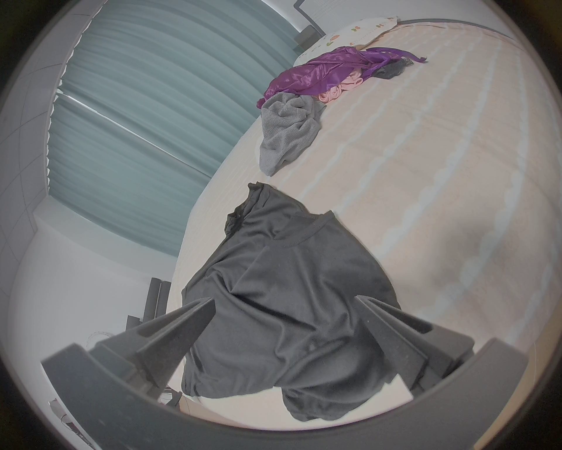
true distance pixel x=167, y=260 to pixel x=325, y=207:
108.7 inches.
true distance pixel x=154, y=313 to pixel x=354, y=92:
108.2 inches.
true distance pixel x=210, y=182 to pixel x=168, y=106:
34.4 inches.
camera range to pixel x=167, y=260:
82.9 inches.
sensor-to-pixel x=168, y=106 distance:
37.0 inches.
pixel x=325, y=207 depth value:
8.2 inches.
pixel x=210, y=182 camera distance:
45.4 inches.
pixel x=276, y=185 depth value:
12.9 inches.
